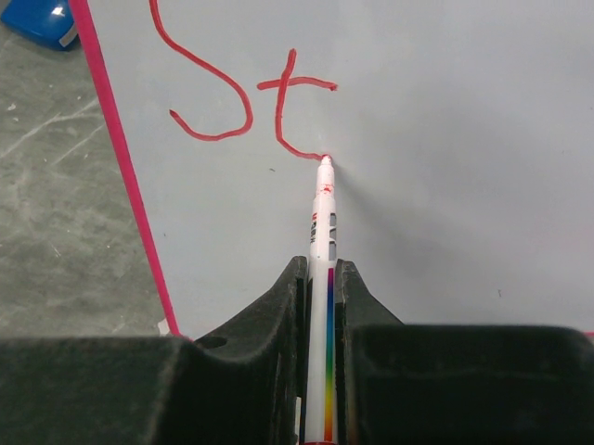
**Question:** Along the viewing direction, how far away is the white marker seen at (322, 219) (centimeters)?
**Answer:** 15.5 cm

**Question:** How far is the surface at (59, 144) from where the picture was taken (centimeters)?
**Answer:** 34.9 cm

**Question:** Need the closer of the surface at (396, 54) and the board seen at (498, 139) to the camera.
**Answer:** the surface at (396, 54)

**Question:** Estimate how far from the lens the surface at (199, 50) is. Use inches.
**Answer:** 6.3 in

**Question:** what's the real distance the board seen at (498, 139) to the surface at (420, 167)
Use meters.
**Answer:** 0.040 m

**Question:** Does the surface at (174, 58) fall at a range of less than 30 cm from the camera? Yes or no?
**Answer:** yes

